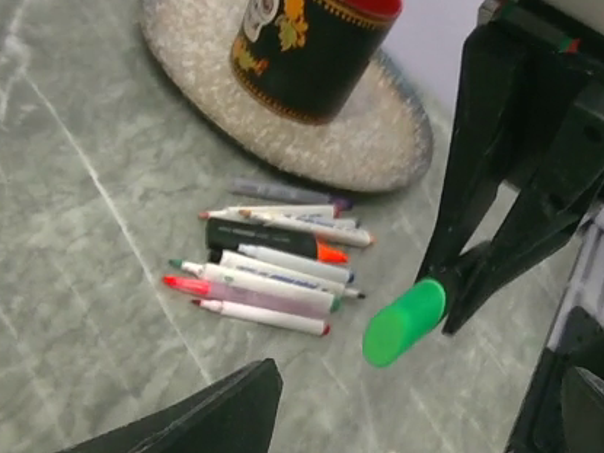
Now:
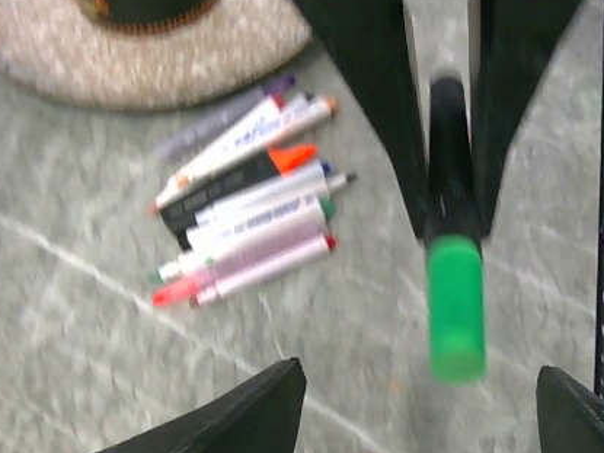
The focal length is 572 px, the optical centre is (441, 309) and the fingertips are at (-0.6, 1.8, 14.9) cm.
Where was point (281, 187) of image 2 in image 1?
[313, 266]
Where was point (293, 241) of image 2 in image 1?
[300, 309]
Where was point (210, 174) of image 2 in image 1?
[268, 222]
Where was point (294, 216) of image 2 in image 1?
[310, 292]
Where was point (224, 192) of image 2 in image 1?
[269, 242]
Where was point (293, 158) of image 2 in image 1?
[330, 254]
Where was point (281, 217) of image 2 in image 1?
[299, 287]
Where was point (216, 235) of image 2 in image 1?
[242, 266]
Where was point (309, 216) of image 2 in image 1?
[322, 299]
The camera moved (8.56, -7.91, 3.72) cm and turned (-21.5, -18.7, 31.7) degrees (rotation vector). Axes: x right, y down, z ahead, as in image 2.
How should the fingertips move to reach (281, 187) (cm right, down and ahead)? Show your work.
In image 1: (313, 266)
Lens distortion: small
Without the rotation = (313, 266) rotated by (21.5, 18.7, -31.7) degrees = (427, 76)
Parallax in x = 427 - 281 = 146 px
Pixels from centre = 427 - 441 = -14 px
Depth = (focal length * move right - pixels from centre * move ahead) / parallax = (572 * 8.56 - (-14) * 3.72) / 146 = (4896.32 - (-52.08)) / 146 = 4948.4 / 146 = 33.9 cm
Right of the camera = (x - centre x) * depth / focal length = (281 - 441) * 33.9 / 572 = -9.5 cm
Down from the camera = (y - centre y) * depth / focal length = (187 - 309) * 33.9 / 572 = -7.2 cm
Offset = (right, down, depth) - fingertips = (-9.5, -7.2, 33.9) - (-0.6, 1.8, 14.9) = (-8.9, -9.0, 19.0) cm
Between the fingers? no
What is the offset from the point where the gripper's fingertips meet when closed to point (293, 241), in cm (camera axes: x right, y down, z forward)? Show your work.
In image 1: (300, 309)
Lens distortion: small
Without the rotation = (300, 309) rotated by (21.5, 18.7, -31.7) degrees = (441, 123)
Parallax in x = 441 - 293 = 148 px
Pixels from centre = 441 - 441 = 0 px
Depth = (focal length * move right - pixels from centre * move ahead) / parallax = (572 * 8.56 - 0 * 3.72) / 148 = (4896.32 - 0) / 148 = 4896.32 / 148 = 33.1 cm
Right of the camera = (x - centre x) * depth / focal length = (293 - 441) * 33.1 / 572 = -8.6 cm
Down from the camera = (y - centre y) * depth / focal length = (241 - 309) * 33.1 / 572 = -3.9 cm
Offset = (right, down, depth) - fingertips = (-8.6, -3.9, 33.1) - (-0.6, 1.8, 14.9) = (-8.0, -5.7, 18.2) cm
Between the fingers? no
